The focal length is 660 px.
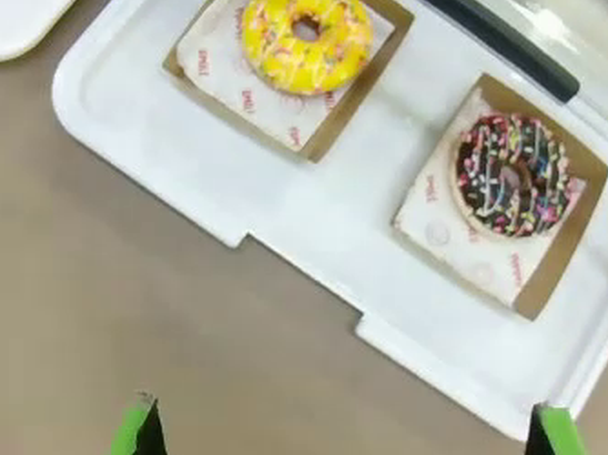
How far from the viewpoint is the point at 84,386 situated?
439mm

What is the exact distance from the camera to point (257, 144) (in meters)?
0.47

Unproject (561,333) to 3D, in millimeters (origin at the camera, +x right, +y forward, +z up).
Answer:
(200, 482, -82)

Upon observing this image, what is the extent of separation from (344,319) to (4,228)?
256 millimetres

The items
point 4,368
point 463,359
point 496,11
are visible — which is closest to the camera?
point 496,11

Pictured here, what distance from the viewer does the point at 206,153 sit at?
18.32 inches

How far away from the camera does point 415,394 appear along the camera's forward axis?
0.47m

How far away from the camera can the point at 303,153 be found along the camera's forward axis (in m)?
0.47

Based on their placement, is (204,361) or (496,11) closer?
(496,11)

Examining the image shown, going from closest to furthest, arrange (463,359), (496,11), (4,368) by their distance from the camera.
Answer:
(496,11)
(4,368)
(463,359)

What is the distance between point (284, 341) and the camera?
463 millimetres

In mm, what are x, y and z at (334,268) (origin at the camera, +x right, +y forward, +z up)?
(21, 465, -29)

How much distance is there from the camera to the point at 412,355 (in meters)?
0.45

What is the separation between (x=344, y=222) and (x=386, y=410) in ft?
0.46

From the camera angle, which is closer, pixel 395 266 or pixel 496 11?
pixel 496 11

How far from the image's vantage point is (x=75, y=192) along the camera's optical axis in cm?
45.5

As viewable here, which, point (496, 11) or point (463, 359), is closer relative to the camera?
point (496, 11)

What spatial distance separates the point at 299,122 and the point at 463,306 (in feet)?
0.59

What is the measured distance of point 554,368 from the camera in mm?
476

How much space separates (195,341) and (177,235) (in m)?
0.07

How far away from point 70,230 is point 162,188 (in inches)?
3.05

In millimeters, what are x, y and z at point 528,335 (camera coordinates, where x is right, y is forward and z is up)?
(171, 479, -82)

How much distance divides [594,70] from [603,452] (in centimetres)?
33.5
